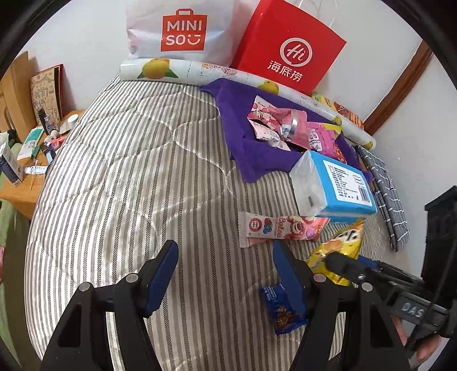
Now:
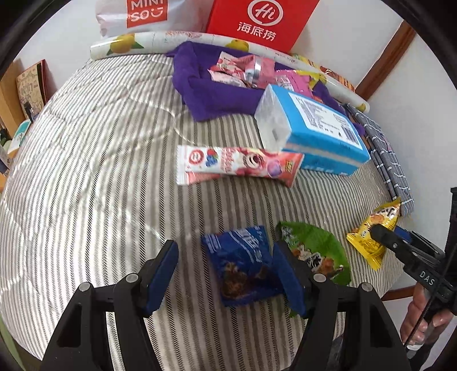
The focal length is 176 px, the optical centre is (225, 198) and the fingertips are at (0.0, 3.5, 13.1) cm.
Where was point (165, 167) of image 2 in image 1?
[227, 230]
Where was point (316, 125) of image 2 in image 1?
[342, 194]
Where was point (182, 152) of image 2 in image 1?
[242, 219]
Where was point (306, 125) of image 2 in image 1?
[336, 197]
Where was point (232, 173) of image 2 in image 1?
[281, 238]
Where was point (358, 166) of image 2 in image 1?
[366, 217]
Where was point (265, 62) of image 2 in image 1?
[300, 118]
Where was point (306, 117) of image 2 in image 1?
[336, 188]
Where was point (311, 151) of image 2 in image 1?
[335, 214]
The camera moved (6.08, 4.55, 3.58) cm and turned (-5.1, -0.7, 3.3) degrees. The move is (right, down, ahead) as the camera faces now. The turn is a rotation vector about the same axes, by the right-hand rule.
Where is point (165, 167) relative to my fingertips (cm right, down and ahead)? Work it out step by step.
Match in image 1: (227, 230)
Lens distortion: small
Without the rotation = (227, 230) rotated by (5.1, 0.7, -3.3) degrees = (230, 214)
Shift in x = 230 - 165 = 65 px
Pixels from centre = 230 - 225 = 5 px
Depth = (focal length × move right - pixels from centre × move ahead) / shift = (176 × 6.08 - 5 × 3.58) / 65 = (1070.08 - 17.9) / 65 = 1052.18 / 65 = 16.2 cm
Right of the camera ≈ -5.8 cm
Down from the camera ≈ -3.0 cm
From the fingertips = (right, down, depth) - fingertips = (-5.8, -3.0, 16.2) - (0.0, 3.5, 13.1) = (-5.8, -6.5, 3.1) cm
Between the fingers? no
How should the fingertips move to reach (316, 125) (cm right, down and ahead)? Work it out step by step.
Match in image 1: (342, 194)
Lens distortion: too large to triangulate
Estimated depth ≈ 15.5 cm
Right of the camera ≈ 9.5 cm
Down from the camera ≈ -7.7 cm
From the fingertips = (right, down, depth) - fingertips = (9.5, -7.7, 15.5) - (0.0, 3.5, 13.1) = (9.5, -11.2, 2.4) cm
Between the fingers? no
